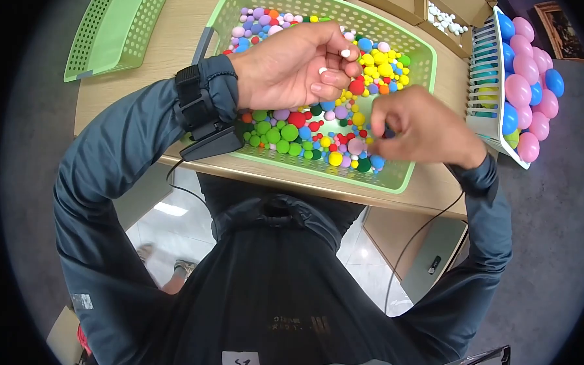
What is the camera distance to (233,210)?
48.9 cm

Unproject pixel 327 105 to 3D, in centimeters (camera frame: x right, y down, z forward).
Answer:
(5.5, -12.0, 29.2)

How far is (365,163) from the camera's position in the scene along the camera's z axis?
318mm

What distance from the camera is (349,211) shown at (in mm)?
574

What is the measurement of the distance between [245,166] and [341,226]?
36.0 cm

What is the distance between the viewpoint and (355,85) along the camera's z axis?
0.286 m

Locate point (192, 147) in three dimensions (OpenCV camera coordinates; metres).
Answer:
(-0.106, -0.037, 0.192)

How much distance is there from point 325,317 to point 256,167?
25.9cm

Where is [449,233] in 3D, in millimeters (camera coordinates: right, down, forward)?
(521, 176, 496)

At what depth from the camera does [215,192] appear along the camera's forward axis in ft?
1.889

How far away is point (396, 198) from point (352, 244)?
1.023 metres

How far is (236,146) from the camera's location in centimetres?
20.6

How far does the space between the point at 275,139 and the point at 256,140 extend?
0.032 m

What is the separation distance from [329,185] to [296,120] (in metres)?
0.129

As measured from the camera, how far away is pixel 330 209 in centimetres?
53.0

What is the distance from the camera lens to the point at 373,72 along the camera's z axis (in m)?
0.280

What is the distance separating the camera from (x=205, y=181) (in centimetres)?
56.0
